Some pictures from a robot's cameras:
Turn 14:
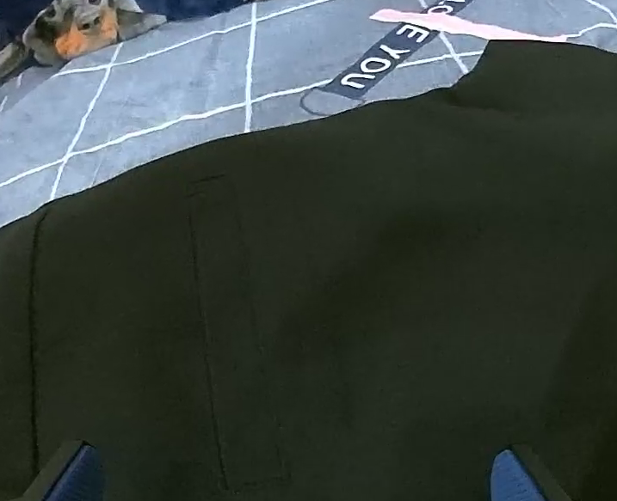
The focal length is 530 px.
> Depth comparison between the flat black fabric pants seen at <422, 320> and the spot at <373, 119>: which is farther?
The spot at <373, 119>
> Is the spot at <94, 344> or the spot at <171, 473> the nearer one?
The spot at <171, 473>
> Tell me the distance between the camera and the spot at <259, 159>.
7.8 inches
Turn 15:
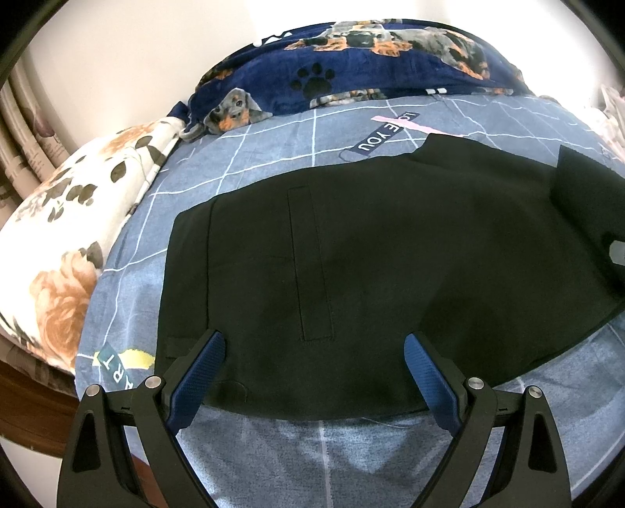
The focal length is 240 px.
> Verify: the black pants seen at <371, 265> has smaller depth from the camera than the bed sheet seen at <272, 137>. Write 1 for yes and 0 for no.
1
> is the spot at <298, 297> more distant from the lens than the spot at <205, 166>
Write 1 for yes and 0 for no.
0
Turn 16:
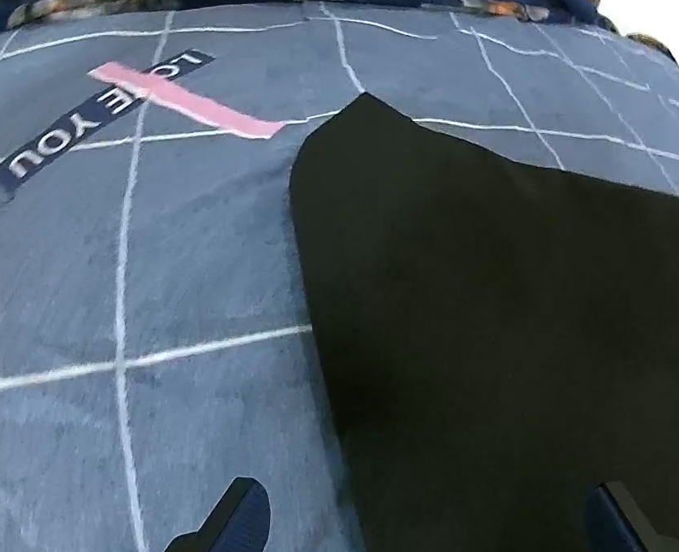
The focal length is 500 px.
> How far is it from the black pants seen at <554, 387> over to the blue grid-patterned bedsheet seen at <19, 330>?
8.0 inches
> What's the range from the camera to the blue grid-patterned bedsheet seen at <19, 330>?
6.2 inches
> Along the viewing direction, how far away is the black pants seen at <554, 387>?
6.6 inches
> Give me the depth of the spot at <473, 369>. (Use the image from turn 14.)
5.7 inches
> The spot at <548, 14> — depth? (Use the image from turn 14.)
11.9 inches
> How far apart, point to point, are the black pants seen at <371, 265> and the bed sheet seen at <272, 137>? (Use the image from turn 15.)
11.1 inches
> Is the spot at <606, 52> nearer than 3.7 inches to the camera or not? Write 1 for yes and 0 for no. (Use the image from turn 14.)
0
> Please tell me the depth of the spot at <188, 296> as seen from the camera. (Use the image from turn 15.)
5.9 inches
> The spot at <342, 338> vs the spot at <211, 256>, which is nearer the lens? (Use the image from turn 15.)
The spot at <342, 338>
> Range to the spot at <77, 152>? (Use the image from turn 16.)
8.6 inches
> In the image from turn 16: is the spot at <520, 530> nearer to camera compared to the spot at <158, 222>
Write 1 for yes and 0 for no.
1
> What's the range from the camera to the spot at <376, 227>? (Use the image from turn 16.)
7.8 inches
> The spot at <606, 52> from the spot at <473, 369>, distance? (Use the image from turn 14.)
7.7 inches
